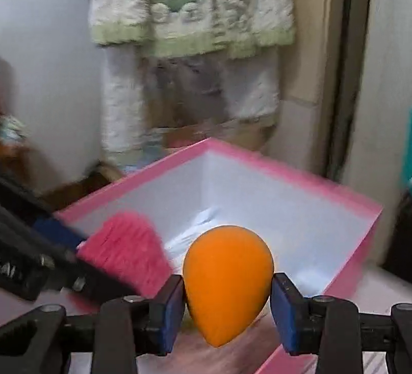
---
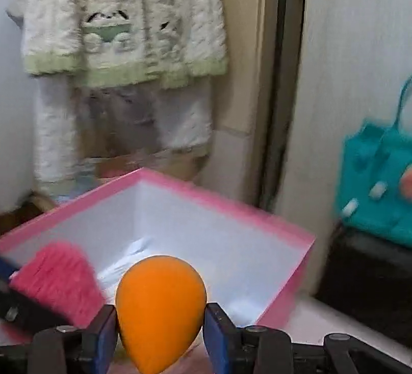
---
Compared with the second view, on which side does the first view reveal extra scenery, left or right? left
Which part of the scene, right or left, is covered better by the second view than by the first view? right
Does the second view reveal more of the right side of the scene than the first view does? yes
